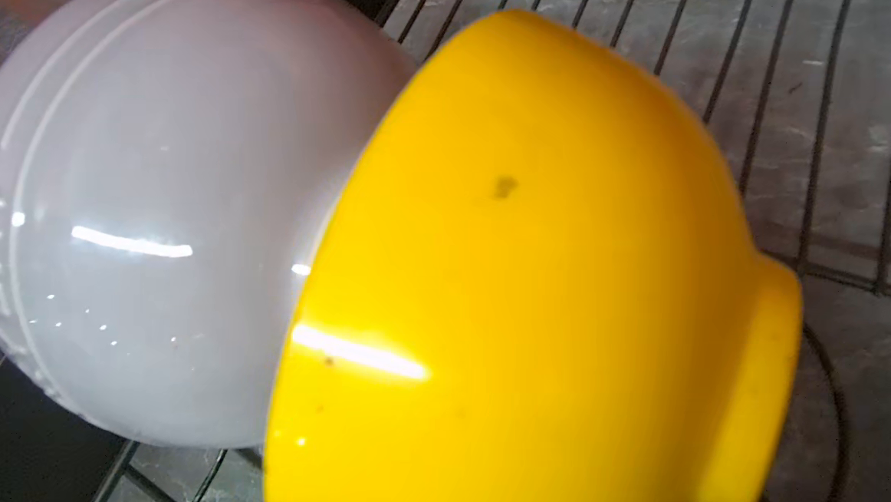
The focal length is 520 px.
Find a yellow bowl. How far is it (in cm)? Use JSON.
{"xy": [531, 392], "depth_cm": 6.0}
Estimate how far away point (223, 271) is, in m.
0.089
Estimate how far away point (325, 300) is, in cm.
6.2
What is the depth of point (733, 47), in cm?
18.3
